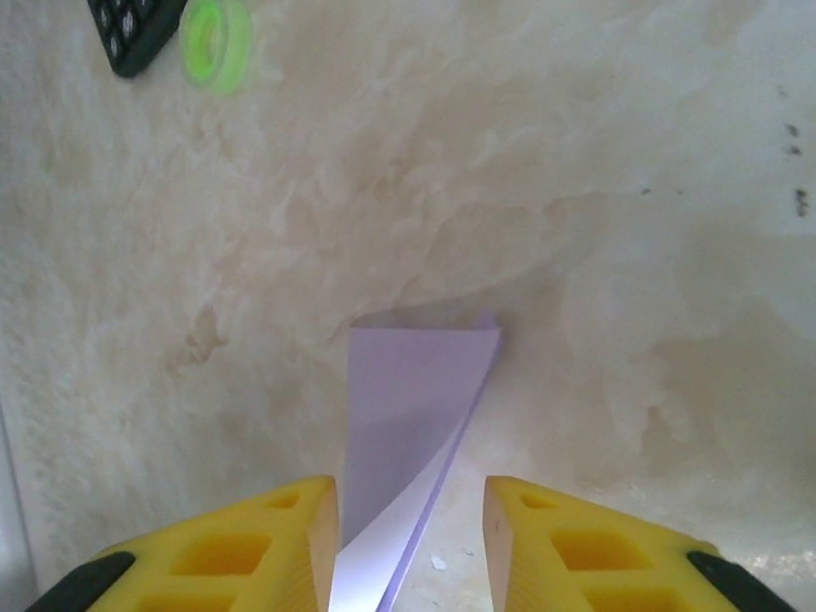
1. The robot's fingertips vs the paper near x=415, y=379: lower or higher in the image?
Lower.
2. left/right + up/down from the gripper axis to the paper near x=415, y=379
Right by 0.2 cm, then down by 3.2 cm.
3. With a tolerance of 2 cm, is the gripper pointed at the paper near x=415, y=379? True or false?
False.
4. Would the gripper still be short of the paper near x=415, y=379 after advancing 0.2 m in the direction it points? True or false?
False.
